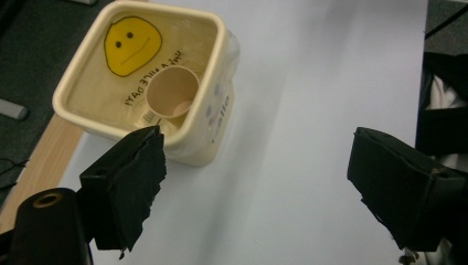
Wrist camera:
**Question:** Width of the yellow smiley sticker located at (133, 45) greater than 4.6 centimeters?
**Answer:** Yes

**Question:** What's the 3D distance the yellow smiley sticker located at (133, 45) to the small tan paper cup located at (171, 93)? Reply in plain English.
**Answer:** As the crow flies, the yellow smiley sticker located at (133, 45) to the small tan paper cup located at (171, 93) is 8.0 centimeters.

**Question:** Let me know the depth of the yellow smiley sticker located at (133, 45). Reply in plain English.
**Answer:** By my estimate, the yellow smiley sticker located at (133, 45) is 32.4 centimeters from the camera.

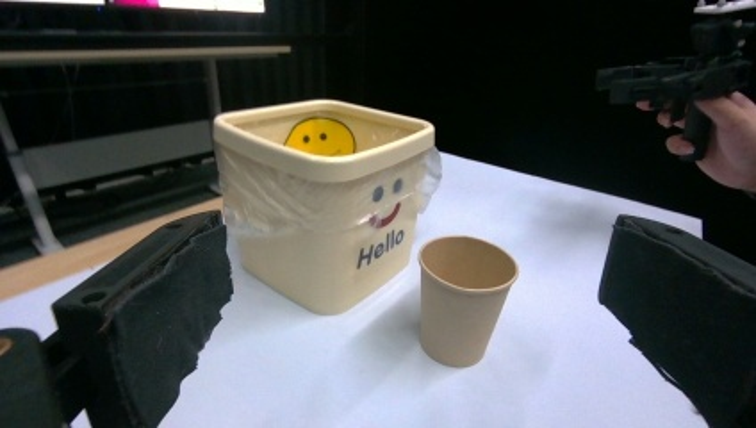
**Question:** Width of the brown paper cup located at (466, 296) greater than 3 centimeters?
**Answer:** Yes

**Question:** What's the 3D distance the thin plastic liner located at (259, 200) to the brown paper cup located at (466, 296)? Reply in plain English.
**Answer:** As the crow flies, the thin plastic liner located at (259, 200) to the brown paper cup located at (466, 296) is 18.2 centimeters.

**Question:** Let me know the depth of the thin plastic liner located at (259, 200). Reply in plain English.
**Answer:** By my estimate, the thin plastic liner located at (259, 200) is 32.2 centimeters from the camera.

